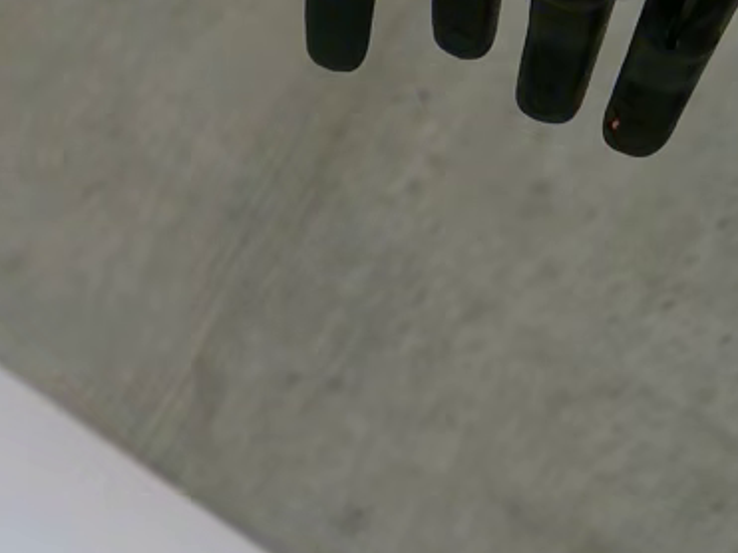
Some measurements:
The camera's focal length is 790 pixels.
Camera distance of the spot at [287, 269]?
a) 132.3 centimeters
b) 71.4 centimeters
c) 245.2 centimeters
b
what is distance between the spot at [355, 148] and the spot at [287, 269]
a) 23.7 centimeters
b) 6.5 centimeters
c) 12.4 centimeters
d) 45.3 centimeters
c
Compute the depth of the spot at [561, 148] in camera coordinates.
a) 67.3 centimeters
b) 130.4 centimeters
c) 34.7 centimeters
a
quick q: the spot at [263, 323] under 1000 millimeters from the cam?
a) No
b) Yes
b
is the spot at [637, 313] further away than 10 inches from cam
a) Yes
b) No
a
